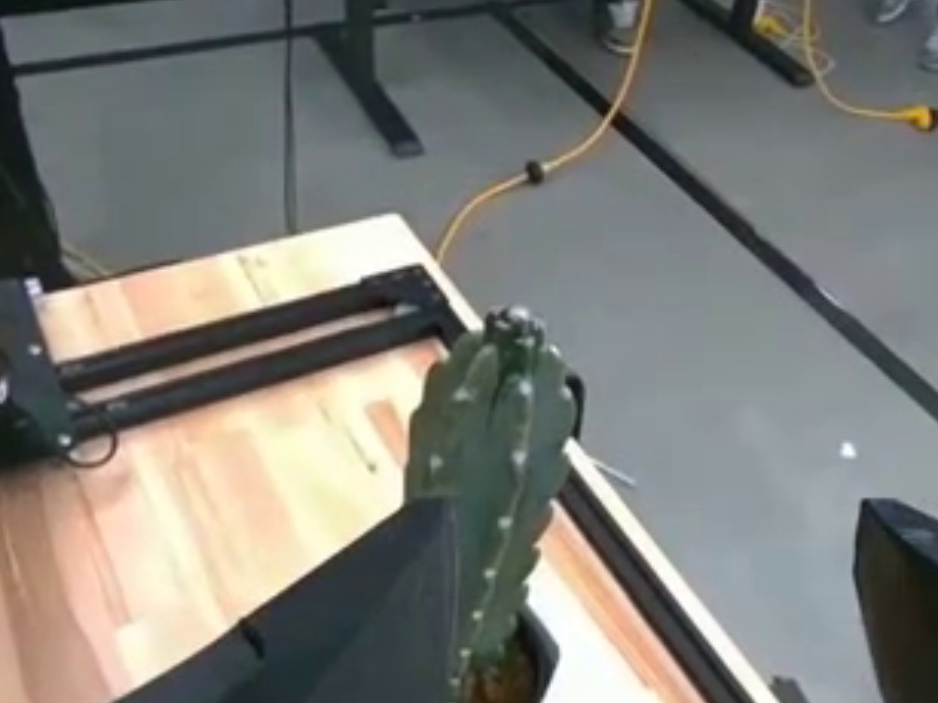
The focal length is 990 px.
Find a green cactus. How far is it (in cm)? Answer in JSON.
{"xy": [490, 475], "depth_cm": 36.8}
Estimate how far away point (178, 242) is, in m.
2.302
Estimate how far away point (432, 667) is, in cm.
9.2
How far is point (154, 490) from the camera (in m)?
0.730
